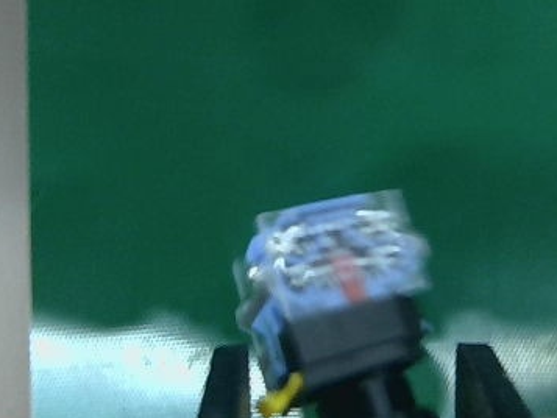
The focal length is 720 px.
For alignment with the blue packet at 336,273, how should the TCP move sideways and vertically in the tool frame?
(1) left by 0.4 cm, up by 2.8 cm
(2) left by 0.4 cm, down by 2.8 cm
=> 1
